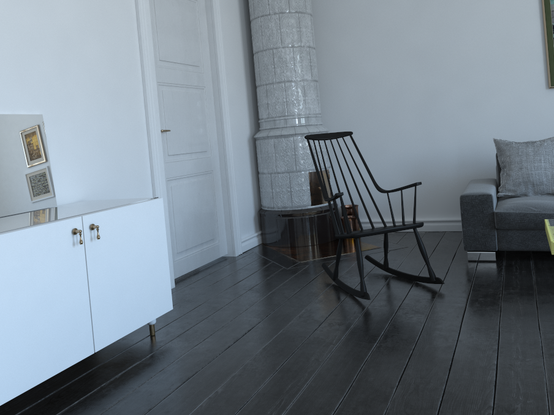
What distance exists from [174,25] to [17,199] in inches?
80.3

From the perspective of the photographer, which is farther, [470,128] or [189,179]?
[470,128]

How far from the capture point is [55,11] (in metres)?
2.95

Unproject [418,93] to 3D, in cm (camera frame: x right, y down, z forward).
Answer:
(132, -106, 497)

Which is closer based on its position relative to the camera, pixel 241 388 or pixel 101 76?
pixel 241 388

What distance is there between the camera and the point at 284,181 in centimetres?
492

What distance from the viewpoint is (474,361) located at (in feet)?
7.66

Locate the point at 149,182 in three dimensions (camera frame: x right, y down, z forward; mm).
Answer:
(-880, -173, 3732)

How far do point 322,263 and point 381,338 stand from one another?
1.60 meters

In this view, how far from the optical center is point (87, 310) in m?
2.43

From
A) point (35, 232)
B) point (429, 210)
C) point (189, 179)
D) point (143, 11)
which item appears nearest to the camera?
point (35, 232)

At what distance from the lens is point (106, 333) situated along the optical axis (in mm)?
2541

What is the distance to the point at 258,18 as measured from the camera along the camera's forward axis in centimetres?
485

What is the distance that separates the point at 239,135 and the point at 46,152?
2280 mm

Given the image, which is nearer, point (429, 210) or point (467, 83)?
point (467, 83)

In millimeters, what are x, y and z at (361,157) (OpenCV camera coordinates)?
(605, -359, 3863)

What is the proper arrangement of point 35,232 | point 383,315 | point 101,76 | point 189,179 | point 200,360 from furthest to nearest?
point 189,179
point 101,76
point 383,315
point 200,360
point 35,232

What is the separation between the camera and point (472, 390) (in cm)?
210

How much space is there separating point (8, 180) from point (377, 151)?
136 inches

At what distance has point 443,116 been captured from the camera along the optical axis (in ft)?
16.1

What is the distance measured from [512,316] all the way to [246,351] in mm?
1336

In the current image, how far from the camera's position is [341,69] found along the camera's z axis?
17.1 feet

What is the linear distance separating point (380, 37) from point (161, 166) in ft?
8.39
